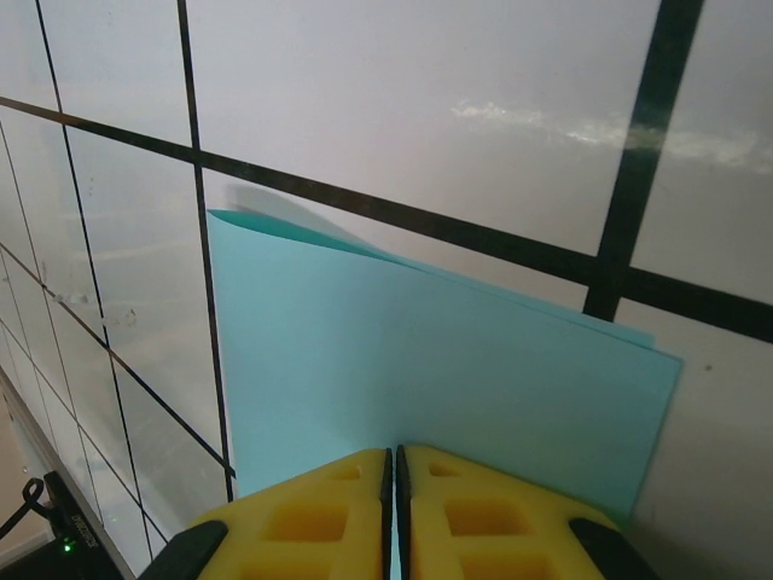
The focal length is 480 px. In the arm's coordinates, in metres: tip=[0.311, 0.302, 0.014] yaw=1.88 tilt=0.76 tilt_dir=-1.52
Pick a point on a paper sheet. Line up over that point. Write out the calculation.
Paper sheet: at (423, 363)
Spot straight below the gripper: (403, 466)
Error right in the image ≈ 0.007 m
Error up in the image ≈ 0.024 m
Image right, in the arm's axes = (cos(yaw), sin(yaw)) = (cos(1.88), sin(1.88)) = (-0.304, 0.953)
Image up, in the arm's axes = (-sin(yaw), cos(yaw)) = (-0.953, -0.304)
Move = error right * image right + error up * image up = 0.007 * (-0.304, 0.953) + 0.024 * (-0.953, -0.304) = (-0.025, -0.001) m
Target = tip + move = (0.311, 0.302) + (-0.025, -0.001) = (0.286, 0.301) m
Length of the move = sqrt((-0.025)^2 + (-0.001)^2) = 0.025 m
Lined up to begin with (within 0.02 m)? 0.025 >= 0.02, so no
